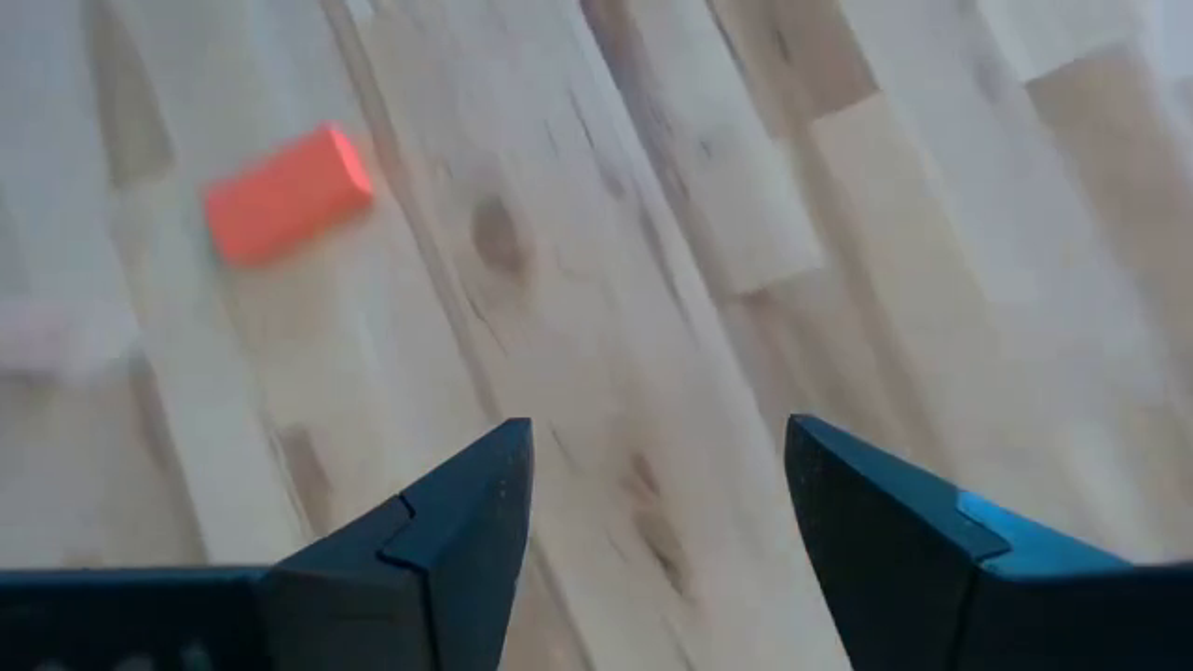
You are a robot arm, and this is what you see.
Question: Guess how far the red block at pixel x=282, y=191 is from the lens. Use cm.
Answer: Around 23.1cm.

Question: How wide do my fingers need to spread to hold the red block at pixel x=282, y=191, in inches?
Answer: 1.4in or so.

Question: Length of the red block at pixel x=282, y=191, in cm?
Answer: Around 6.5cm long.

